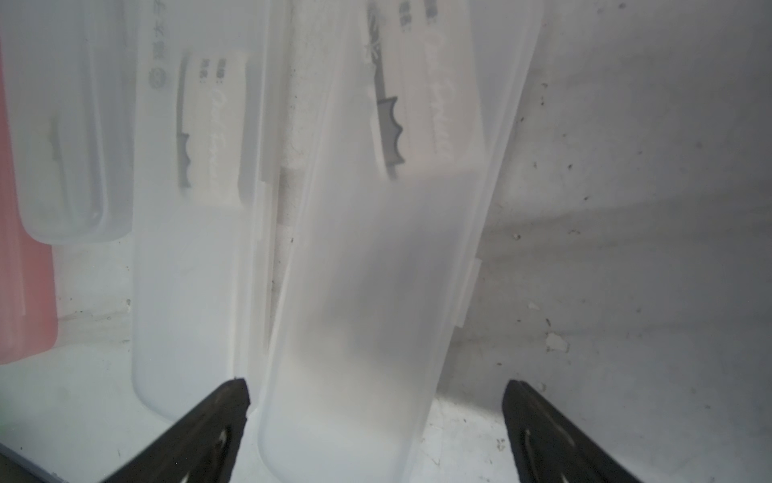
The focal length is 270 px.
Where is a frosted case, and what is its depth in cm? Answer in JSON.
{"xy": [432, 66], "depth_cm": 11.0}
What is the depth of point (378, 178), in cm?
12.0
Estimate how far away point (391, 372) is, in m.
0.126
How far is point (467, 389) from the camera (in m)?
0.118
